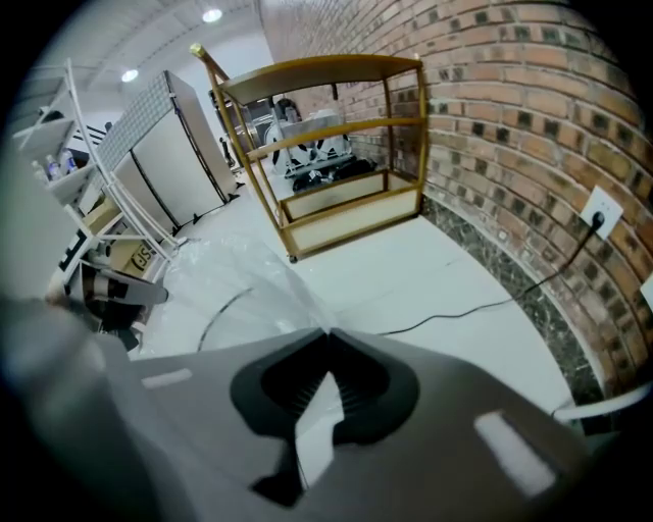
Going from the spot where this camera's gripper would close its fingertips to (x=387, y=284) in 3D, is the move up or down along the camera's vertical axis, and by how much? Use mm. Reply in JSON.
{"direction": "down", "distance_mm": 47}

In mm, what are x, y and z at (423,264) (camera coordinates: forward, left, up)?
(520, -353, -33)

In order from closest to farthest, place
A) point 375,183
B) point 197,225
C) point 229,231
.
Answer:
point 375,183
point 229,231
point 197,225

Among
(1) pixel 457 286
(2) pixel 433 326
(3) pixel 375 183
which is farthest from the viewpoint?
(3) pixel 375 183

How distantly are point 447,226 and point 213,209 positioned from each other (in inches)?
90.28

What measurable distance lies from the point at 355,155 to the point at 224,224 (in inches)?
51.22

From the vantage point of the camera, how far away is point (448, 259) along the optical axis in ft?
1.657

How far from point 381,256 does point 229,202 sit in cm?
195.6

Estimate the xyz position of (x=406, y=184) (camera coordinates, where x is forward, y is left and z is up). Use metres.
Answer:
(0.667, -0.379, 0.351)

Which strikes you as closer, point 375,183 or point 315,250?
point 315,250

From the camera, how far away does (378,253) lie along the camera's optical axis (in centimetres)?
60.7

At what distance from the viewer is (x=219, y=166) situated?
5.361 feet

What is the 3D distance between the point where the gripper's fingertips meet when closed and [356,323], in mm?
372

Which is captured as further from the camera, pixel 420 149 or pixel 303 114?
pixel 303 114

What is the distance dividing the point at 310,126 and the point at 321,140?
14.5 centimetres

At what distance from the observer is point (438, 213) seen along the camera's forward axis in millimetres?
598

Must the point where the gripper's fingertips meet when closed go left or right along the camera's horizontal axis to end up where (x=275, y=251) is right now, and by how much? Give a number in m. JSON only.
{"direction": "left", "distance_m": 0.264}

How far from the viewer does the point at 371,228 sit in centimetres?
66.0

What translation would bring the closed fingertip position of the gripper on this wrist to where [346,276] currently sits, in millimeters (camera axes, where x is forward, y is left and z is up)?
(457, -72, -25)

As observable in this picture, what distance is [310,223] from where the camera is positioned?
0.564m

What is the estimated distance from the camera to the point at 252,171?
41.1 cm

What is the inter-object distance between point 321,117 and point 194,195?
1.691 meters

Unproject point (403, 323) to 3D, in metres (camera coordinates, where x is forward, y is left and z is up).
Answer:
(0.401, -0.216, -0.198)

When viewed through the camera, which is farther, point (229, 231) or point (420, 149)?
point (229, 231)

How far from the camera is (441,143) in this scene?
43.5cm

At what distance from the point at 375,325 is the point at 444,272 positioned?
12.38 inches

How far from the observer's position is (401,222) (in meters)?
0.706
